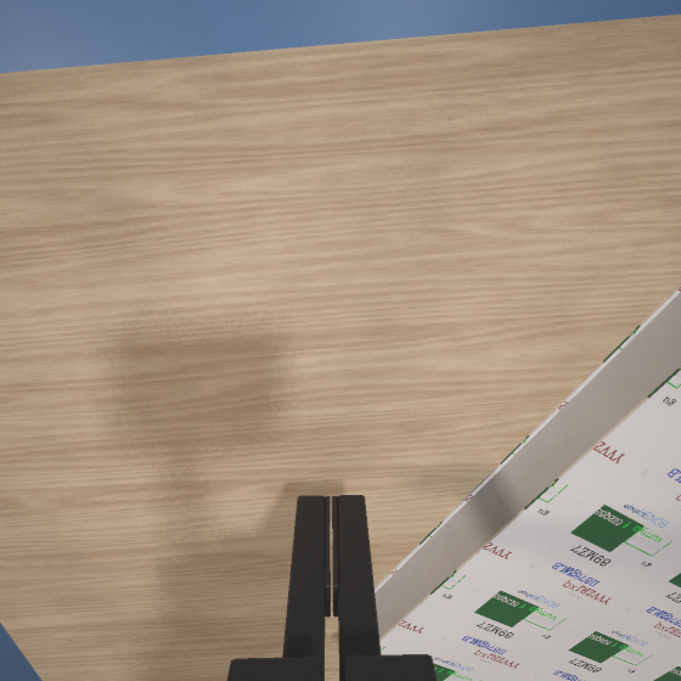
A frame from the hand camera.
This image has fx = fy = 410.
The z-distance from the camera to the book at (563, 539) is sixteen centimetres.
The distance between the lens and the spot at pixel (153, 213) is twelve centimetres.
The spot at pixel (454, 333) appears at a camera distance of fourteen centimetres.
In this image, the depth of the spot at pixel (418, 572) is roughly eighteen centimetres.
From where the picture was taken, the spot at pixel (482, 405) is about sixteen centimetres away.
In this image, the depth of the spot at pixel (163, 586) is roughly twenty centimetres.
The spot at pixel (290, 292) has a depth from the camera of fourteen centimetres.
